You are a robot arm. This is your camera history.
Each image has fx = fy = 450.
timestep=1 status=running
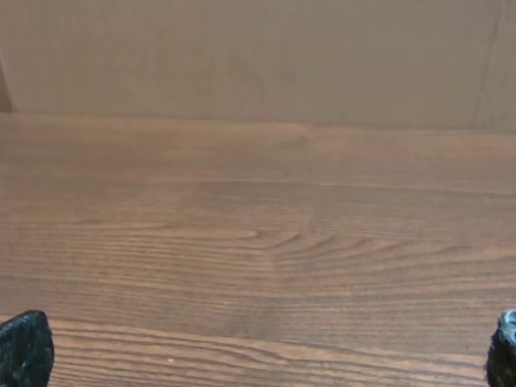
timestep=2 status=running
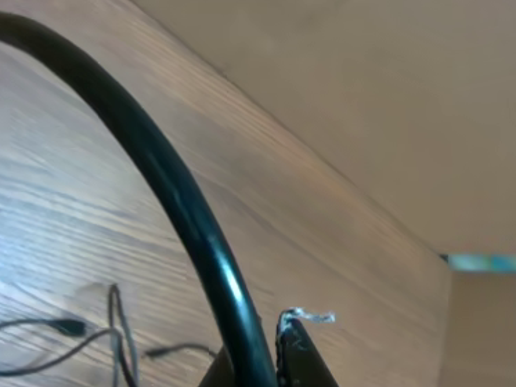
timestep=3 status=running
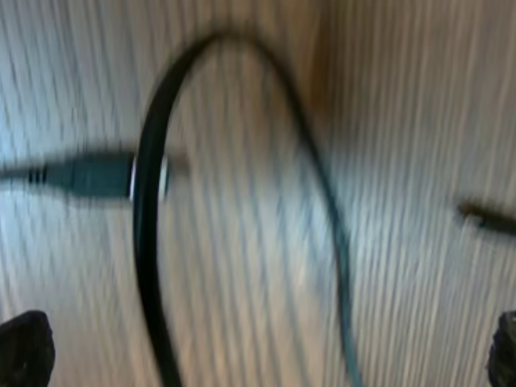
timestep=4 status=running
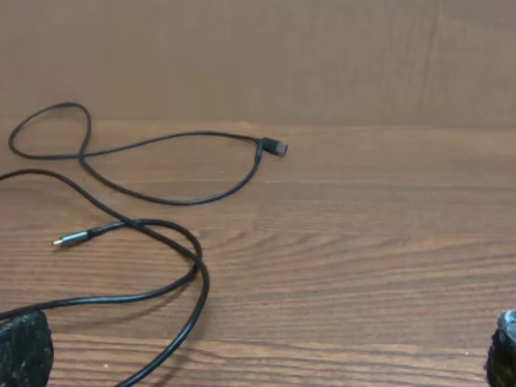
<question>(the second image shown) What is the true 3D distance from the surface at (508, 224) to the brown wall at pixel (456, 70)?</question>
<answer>41.1 centimetres</answer>
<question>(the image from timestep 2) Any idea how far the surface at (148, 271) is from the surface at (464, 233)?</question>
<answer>64.2 centimetres</answer>
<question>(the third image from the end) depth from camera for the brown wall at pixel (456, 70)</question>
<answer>53.1 centimetres</answer>
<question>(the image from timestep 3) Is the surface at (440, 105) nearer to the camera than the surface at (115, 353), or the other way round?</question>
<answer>the surface at (440, 105)</answer>
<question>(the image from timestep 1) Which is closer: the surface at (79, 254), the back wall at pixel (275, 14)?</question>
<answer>the surface at (79, 254)</answer>
